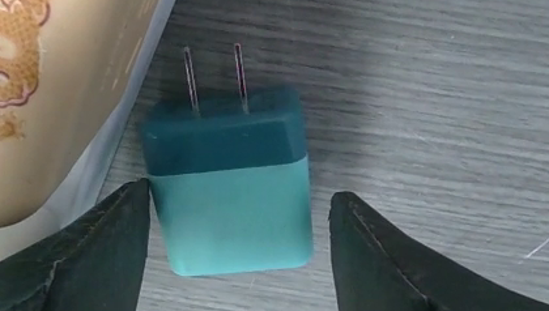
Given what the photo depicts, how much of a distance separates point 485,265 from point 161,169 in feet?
0.354

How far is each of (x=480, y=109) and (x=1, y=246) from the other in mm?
129

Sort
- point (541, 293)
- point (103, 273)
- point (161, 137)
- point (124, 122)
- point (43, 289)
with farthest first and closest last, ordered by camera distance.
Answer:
point (541, 293), point (124, 122), point (161, 137), point (103, 273), point (43, 289)

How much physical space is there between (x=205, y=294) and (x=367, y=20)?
101mm

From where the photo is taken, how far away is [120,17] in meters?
0.077

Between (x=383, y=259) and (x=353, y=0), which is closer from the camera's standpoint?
(x=383, y=259)

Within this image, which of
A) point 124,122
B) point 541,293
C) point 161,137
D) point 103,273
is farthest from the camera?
point 541,293

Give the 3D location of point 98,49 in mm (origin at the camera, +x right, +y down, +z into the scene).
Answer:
(-23, -14, 72)

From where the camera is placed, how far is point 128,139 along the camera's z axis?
16.7 cm

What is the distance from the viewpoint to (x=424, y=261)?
96 millimetres

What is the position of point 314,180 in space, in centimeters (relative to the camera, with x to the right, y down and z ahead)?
(1.2, 0.8, 17.1)

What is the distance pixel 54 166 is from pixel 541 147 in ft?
0.461

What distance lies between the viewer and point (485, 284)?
85 mm

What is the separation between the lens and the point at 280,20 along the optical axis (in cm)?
15.3

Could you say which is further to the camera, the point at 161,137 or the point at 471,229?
the point at 471,229

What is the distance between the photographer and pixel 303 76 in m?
0.159

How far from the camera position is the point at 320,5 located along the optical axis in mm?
152

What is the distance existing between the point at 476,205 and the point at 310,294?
59 mm

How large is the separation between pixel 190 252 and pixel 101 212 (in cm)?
4.0

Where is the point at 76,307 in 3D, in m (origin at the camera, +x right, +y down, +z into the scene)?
(-0.030, 0.023, 0.084)

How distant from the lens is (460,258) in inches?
7.13

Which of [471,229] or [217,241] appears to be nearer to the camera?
[217,241]

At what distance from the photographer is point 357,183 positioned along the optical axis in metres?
0.172
